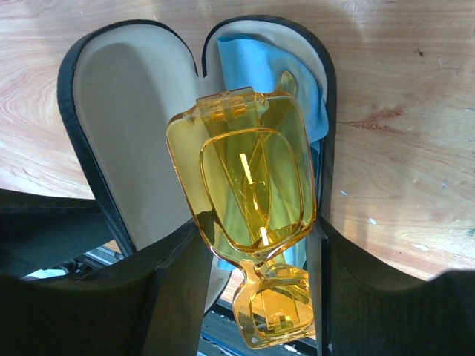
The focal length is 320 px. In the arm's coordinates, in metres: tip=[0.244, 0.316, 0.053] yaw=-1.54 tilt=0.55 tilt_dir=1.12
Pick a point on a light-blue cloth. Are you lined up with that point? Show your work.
Light-blue cloth: at (255, 62)
Where the gripper would land: (292, 180)
Gap right in the image ~ -0.012 m
Gap up in the image ~ 0.064 m
Image right, in the arm's axes = (cos(yaw), sin(yaw)) = (cos(-1.54), sin(-1.54)) = (0.031, -1.000)
Image up, in the arm's axes = (-sin(yaw), cos(yaw)) = (1.000, 0.031)
Move = gap right * image right + gap up * image up = -0.012 * (0.031, -1.000) + 0.064 * (1.000, 0.031) = (0.064, 0.014) m
New position = tip + move = (0.244, 0.316) + (0.064, 0.014) = (0.308, 0.330) m
Length of the move = sqrt(0.064**2 + 0.014**2) = 0.066 m
Lined up (within 0.02 m)? 0.066 >= 0.02, so no
